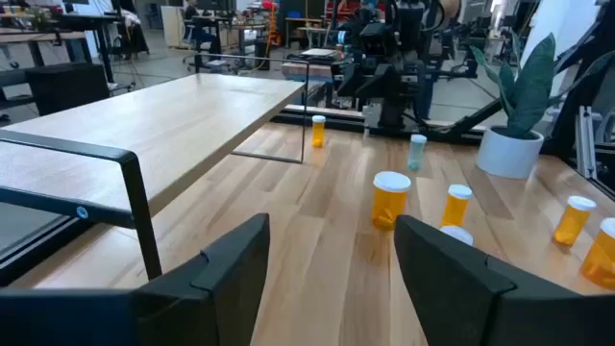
Question: Does the white cap at [391, 182] appear on the left or right relative to the tool tip? Answer in a sentence.
Answer: For alignment with the white cap at [391, 182], the direction of travel is right.

Question: Is the gripper going to be short of the white cap at [391, 182] even after moving 42 cm in the direction it points? Write 1 for yes and 0 for no.
Answer: 0

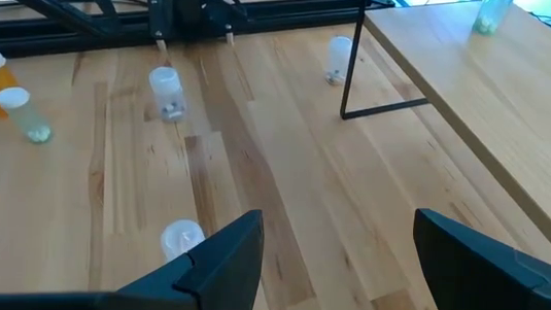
Question: Does the white cap at [11, 98] appear on the left or right relative to the tool tip? Answer in a sentence.
Answer: For alignment with the white cap at [11, 98], the direction of travel is left.

Question: Is the gripper going to be short of the white cap at [11, 98] even after moving 10 cm in the direction it points? Write 1 for yes and 0 for no.
Answer: 1

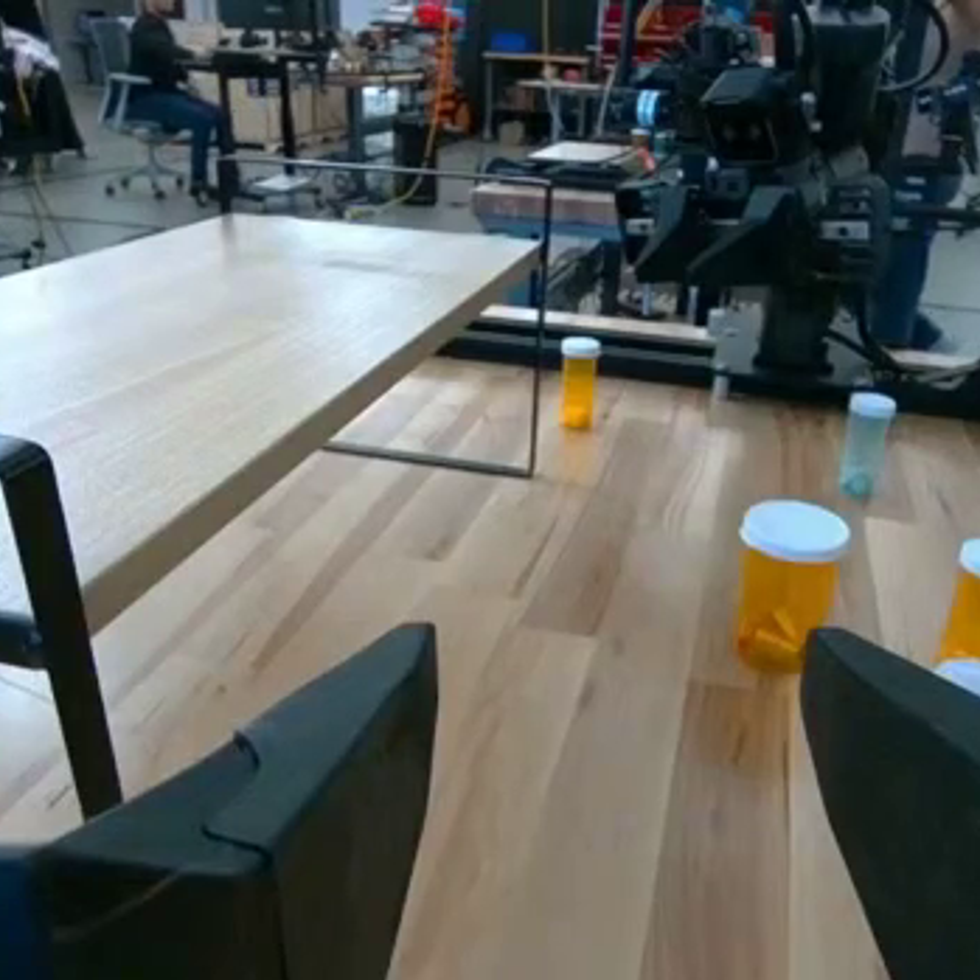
Question: Does the white cap at [793, 532] appear on the left or right relative to the tool tip? Answer in a sentence.
Answer: For alignment with the white cap at [793, 532], the direction of travel is right.

Question: Is the gripper going to be short of the white cap at [793, 532] even after moving 20 cm in the direction it points? Write 1 for yes and 0 for no.
Answer: 1

